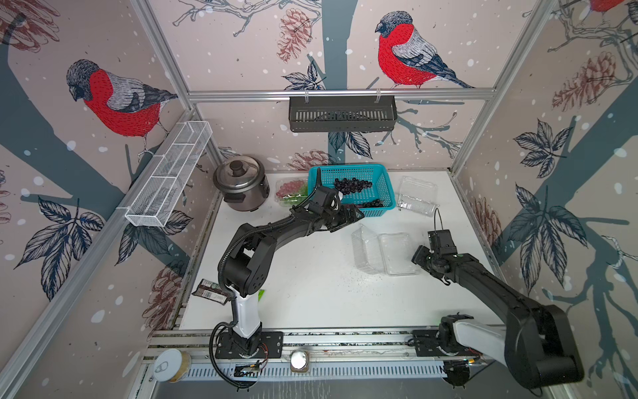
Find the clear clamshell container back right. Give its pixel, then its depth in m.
(418, 196), 1.134 m
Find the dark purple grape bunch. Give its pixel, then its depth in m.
(346, 186), 1.129 m
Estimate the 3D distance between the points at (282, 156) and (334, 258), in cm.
57.9
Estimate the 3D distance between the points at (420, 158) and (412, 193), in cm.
20.7
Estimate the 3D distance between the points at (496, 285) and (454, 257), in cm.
13.5
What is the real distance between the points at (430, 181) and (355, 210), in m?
0.560
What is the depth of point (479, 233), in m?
1.066
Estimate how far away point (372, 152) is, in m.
1.206
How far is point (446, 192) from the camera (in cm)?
114.0
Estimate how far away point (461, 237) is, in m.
0.993
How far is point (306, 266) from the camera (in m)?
0.915
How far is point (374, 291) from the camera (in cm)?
86.1
